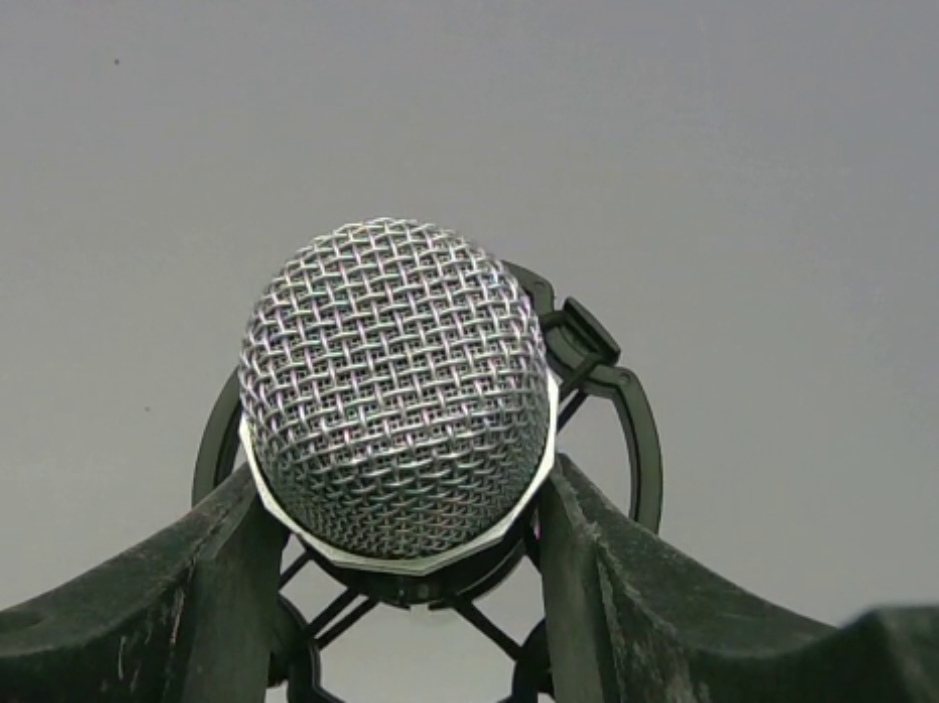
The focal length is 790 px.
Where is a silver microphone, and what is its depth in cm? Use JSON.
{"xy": [397, 389], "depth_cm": 10.8}
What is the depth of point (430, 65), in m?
0.21
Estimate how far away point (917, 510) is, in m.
0.30
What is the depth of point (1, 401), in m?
0.31
